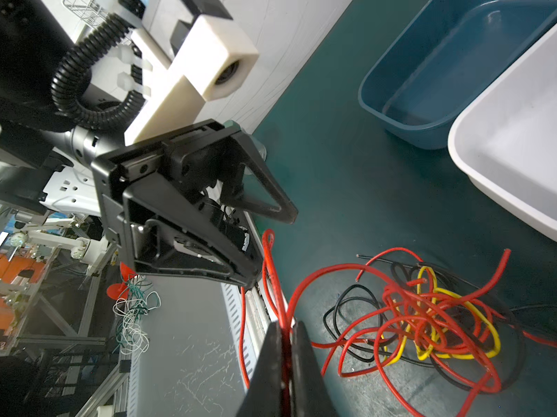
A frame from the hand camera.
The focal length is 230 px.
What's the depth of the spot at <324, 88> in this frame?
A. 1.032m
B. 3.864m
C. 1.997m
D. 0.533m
D
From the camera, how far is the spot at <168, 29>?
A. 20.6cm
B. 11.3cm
B
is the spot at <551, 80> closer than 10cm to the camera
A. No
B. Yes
A
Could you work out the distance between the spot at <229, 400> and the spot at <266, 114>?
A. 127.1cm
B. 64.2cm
B
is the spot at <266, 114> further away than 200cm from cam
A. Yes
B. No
B
